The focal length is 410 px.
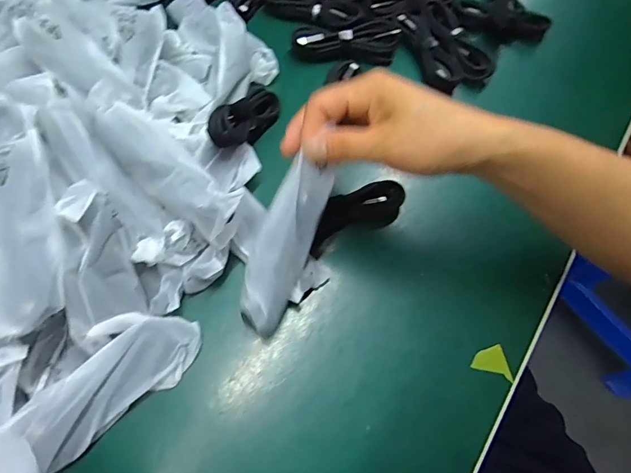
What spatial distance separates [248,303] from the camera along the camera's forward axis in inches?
11.10

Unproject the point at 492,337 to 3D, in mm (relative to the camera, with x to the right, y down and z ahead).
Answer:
(143, 81, 325)

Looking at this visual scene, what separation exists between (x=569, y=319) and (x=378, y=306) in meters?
0.96

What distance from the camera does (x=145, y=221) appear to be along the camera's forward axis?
0.965 feet

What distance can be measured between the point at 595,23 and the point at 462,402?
0.76m

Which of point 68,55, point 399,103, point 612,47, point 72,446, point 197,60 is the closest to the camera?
point 399,103

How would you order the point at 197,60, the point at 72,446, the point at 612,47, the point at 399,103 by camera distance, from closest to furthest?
the point at 399,103, the point at 72,446, the point at 197,60, the point at 612,47

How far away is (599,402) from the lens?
108.9 cm

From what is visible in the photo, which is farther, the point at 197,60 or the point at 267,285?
the point at 197,60

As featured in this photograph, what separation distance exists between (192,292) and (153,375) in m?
0.07

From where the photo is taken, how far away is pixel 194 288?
32.2 cm

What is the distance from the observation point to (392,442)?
0.982ft

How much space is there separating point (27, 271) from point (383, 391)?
0.819 ft

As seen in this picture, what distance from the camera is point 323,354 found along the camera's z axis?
31.6cm

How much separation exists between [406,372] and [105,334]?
0.723 feet

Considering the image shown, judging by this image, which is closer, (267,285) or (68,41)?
(267,285)

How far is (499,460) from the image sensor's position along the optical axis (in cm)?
36.4

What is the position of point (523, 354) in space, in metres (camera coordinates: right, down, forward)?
(0.166, 0.094, 0.323)

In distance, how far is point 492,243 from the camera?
0.36 meters

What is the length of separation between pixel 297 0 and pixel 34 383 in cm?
43.2

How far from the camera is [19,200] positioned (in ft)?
0.82

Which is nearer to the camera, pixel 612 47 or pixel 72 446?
pixel 72 446

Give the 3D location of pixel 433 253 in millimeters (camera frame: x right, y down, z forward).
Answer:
(105, 16, 362)
